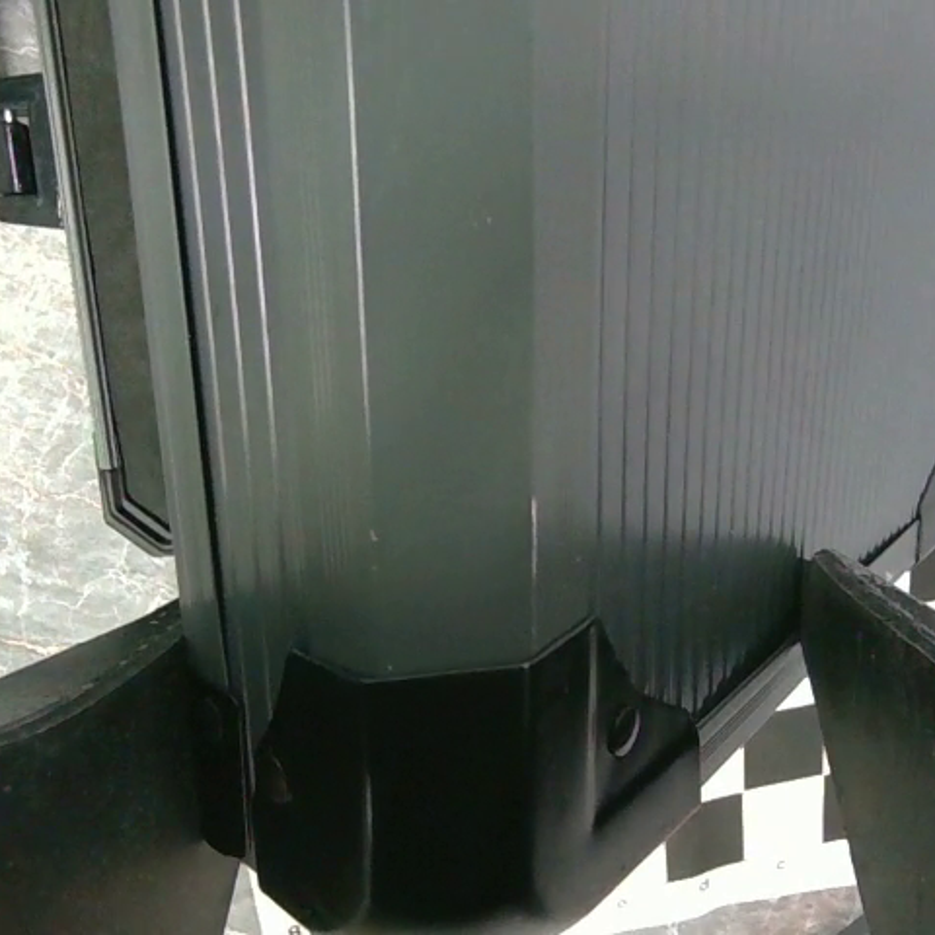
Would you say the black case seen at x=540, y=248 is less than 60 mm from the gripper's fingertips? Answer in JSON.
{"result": false}

